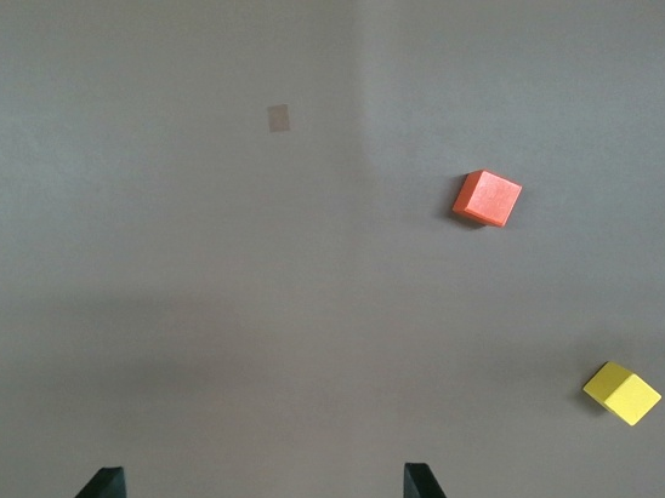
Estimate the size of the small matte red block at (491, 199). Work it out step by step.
Physical span ≈ 5.8 cm
Opposite edges: (463, 187), (511, 209)
Apparent span = √((511 − 463)² + (209 − 187)²) = 53 px
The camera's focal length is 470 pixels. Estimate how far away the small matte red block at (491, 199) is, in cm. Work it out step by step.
Depth = focal length × physical span ÷ apparent span = 470 × 5.8 ÷ 53 = 51.4 cm
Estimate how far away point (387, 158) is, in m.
0.55
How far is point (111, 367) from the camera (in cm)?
60.7
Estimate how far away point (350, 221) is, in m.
0.57
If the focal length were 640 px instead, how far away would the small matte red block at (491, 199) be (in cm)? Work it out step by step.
Depth = focal length × physical span ÷ apparent span = 640 × 5.8 ÷ 53 = 70.0 cm
